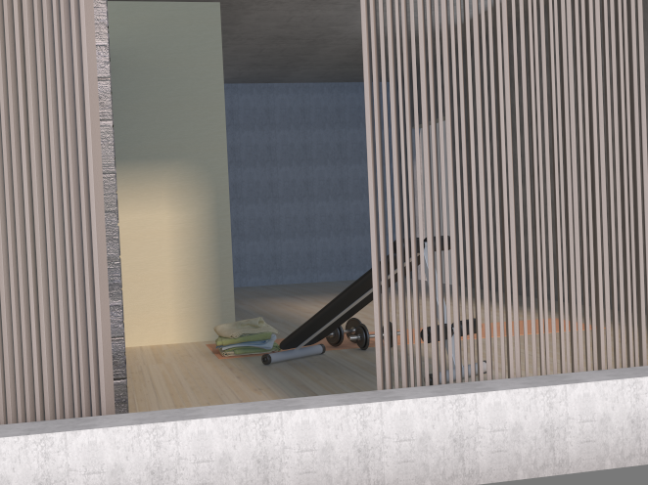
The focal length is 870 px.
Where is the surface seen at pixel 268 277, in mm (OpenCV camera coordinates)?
(-762, 478, 11904)

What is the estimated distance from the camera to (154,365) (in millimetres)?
5420

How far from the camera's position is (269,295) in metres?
10.2

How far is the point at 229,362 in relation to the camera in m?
5.42

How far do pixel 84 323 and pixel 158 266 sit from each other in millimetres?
3544

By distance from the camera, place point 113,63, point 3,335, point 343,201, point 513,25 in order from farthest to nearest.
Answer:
point 343,201 > point 113,63 > point 513,25 > point 3,335

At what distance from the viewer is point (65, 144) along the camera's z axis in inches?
110

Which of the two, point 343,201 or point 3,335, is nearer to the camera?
point 3,335

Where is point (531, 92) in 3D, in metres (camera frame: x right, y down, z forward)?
(0.76, -0.55, 3.21)

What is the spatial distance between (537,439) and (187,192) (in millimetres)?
3963

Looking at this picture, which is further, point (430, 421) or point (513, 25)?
point (513, 25)

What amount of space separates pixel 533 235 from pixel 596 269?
17.8 feet

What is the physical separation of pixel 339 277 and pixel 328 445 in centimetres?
935

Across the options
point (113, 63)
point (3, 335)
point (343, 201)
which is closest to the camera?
point (3, 335)

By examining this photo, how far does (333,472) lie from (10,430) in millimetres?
1022

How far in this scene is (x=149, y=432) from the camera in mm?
2656

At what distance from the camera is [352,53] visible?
10.0 meters

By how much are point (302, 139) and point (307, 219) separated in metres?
1.11

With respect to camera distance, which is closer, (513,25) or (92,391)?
(92,391)

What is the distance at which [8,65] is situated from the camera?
2736 millimetres

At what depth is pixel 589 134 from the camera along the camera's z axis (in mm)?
3314

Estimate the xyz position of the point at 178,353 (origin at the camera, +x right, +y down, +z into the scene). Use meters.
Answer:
(-0.99, 0.76, 5.88)

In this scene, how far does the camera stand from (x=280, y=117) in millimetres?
11910
